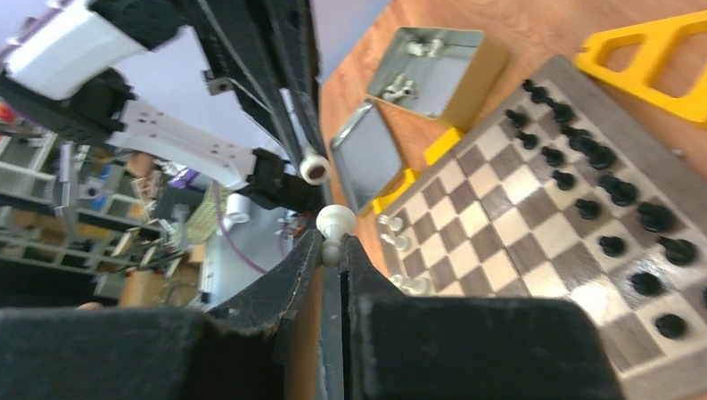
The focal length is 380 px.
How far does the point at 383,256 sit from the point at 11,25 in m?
0.82

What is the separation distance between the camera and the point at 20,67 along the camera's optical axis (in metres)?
0.38

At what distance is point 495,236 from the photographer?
369 millimetres

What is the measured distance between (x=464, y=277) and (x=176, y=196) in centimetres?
95.0

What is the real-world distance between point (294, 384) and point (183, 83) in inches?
35.05

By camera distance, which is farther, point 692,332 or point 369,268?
point 692,332

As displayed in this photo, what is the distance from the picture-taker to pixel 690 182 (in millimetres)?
264

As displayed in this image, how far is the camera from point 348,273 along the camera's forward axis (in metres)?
0.10

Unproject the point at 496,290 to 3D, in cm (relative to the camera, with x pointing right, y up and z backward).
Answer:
(13.0, -8.3, -35.1)

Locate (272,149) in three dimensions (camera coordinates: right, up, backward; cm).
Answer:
(-20.5, 12.9, -96.2)

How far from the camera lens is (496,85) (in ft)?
1.50

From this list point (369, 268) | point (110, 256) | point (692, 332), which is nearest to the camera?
point (369, 268)

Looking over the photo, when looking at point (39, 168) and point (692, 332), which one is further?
point (39, 168)

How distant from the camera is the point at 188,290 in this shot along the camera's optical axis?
10.337ft

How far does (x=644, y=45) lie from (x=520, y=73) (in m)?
0.13

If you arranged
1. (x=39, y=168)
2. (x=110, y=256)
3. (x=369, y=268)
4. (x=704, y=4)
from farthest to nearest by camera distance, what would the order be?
(x=110, y=256) → (x=39, y=168) → (x=704, y=4) → (x=369, y=268)

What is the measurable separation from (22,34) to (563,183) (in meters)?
0.56

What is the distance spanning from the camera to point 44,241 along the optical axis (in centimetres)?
404.2

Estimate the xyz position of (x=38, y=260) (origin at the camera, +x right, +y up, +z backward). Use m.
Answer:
(-3.385, -0.651, -4.032)

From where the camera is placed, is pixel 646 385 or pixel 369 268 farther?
pixel 646 385

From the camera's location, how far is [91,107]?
45.5 cm

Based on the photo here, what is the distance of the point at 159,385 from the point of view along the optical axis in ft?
0.10

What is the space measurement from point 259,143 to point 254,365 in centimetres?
98.9
